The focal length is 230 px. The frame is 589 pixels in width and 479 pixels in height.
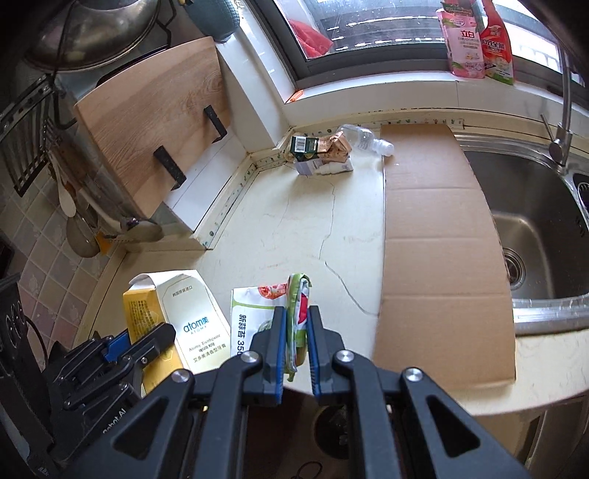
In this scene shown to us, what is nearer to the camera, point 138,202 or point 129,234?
point 138,202

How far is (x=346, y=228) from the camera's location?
12.66 inches

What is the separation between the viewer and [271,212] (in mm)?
415

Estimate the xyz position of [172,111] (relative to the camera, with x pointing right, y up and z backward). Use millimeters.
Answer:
(-198, 228, -273)

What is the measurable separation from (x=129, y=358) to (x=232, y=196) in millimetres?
428

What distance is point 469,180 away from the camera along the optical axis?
0.871 ft

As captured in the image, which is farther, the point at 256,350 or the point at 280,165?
the point at 280,165

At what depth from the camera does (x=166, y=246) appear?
49.5 cm

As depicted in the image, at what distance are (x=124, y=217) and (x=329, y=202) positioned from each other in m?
0.439

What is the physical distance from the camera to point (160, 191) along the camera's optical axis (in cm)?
31.6

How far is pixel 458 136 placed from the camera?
0.344 metres

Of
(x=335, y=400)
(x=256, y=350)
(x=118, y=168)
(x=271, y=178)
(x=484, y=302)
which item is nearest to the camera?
(x=335, y=400)

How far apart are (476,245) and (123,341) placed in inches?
14.73

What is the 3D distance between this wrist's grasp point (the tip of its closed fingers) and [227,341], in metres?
0.079

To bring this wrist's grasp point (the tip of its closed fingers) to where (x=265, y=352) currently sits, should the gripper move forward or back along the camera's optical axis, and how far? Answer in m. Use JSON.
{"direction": "back", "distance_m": 0.048}

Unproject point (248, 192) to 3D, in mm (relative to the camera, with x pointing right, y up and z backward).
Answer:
(-106, 138, -497)

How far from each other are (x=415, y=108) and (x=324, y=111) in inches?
8.72

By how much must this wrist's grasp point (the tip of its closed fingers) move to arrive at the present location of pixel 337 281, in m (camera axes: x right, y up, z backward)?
(0.051, 0.001, -0.150)

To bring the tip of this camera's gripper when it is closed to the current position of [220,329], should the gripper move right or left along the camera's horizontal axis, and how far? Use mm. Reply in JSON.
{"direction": "left", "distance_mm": 63}

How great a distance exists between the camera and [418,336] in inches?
7.60

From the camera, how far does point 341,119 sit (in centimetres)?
47.4

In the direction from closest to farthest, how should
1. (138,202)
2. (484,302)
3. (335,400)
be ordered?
(335,400), (484,302), (138,202)

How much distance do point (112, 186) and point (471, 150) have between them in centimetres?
75.0

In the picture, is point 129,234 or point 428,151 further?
point 129,234

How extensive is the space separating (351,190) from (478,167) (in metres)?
0.308

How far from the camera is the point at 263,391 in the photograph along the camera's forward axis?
0.063 metres

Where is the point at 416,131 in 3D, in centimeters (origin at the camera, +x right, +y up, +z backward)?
(25.9, 25.9, -38.4)
